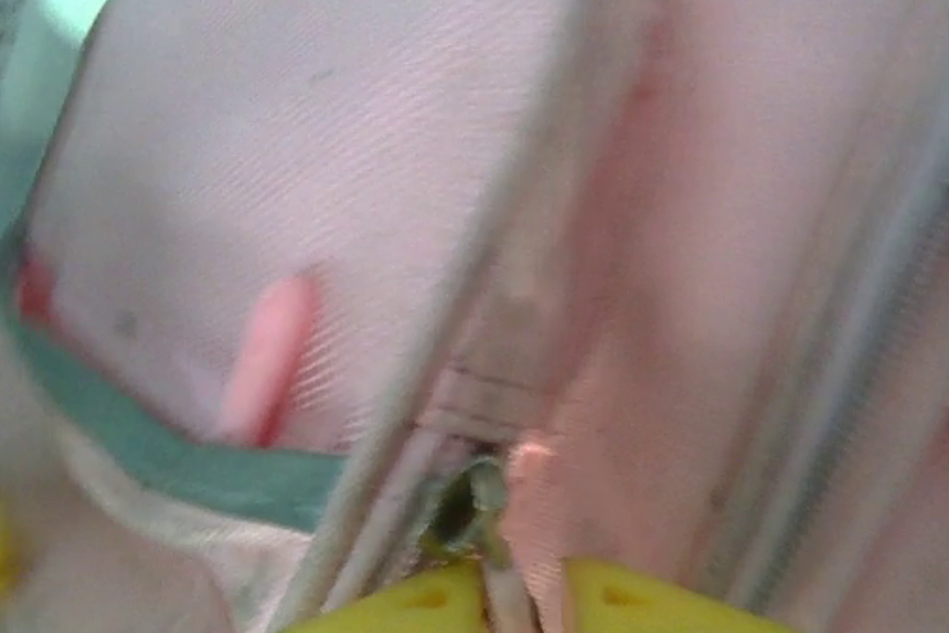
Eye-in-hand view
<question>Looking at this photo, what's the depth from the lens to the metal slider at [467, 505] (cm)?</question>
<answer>9.8 cm.</answer>
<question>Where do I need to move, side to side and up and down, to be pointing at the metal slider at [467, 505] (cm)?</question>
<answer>0.8 cm left; 0.7 cm up.</answer>
